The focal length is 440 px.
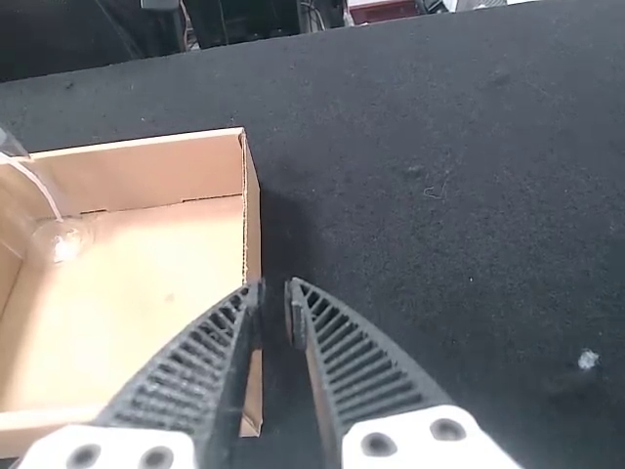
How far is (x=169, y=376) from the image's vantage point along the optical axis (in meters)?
0.096

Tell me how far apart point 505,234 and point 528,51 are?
17.3 centimetres

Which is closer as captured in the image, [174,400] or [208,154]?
[174,400]

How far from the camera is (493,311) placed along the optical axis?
0.727ft

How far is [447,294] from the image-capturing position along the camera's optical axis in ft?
0.753

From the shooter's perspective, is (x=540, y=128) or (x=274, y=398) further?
(x=540, y=128)

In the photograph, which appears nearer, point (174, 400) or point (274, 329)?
point (174, 400)

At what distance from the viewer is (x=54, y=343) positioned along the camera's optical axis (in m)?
0.240

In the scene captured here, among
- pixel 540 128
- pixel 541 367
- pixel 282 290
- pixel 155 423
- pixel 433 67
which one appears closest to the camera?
pixel 155 423

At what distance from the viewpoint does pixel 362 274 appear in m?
0.243

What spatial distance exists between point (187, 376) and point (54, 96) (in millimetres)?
371

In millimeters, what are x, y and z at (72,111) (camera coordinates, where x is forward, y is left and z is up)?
(363, 191, 95)

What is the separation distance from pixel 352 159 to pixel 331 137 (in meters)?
0.026

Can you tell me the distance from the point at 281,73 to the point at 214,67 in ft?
0.200

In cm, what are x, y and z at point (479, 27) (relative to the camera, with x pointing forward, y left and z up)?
(36.1, -13.9, 16.3)

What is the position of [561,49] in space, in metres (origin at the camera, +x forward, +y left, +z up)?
(0.333, -0.190, 0.134)

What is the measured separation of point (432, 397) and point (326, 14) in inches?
34.64

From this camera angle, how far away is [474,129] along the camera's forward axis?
0.971 feet

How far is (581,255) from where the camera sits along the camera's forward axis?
233mm

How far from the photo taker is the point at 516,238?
0.801 feet

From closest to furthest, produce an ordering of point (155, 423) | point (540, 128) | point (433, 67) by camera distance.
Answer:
point (155, 423)
point (540, 128)
point (433, 67)

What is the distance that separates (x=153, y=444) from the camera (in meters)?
0.075

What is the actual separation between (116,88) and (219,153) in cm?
17.8
